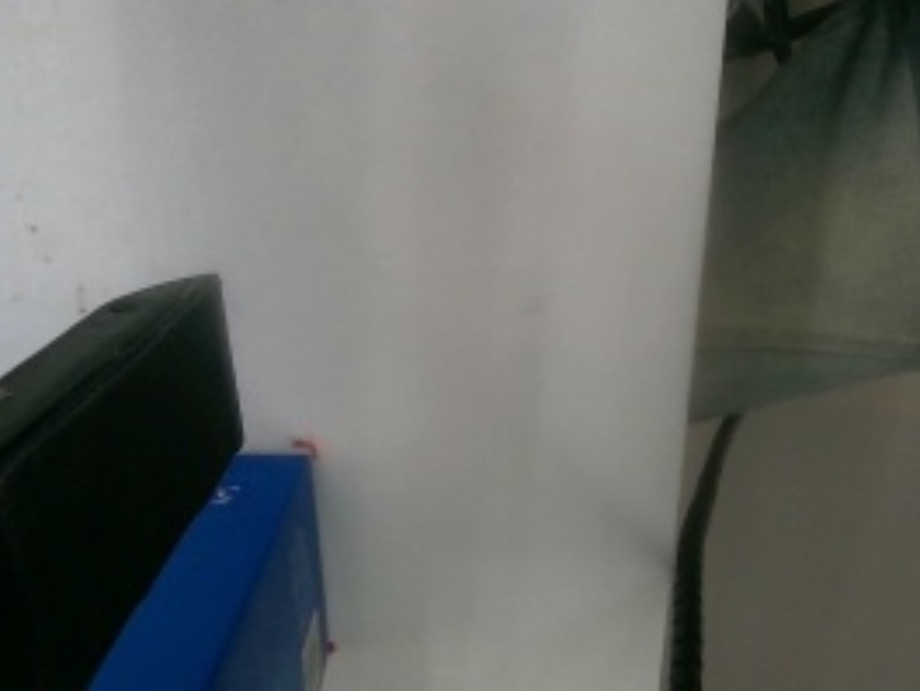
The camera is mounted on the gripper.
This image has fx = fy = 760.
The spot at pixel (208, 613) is 0.081 meters above the table.
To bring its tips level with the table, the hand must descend 0.152 meters.
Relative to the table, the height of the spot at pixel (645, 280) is 0.000 meters.
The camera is 0.257 meters above the table.
